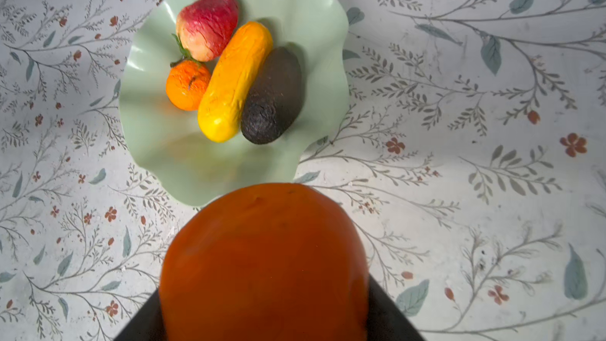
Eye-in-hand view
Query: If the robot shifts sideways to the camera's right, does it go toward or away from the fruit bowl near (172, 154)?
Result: Away from
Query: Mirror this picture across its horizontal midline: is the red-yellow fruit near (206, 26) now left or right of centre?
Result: Left
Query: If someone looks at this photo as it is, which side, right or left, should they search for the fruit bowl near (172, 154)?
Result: Left
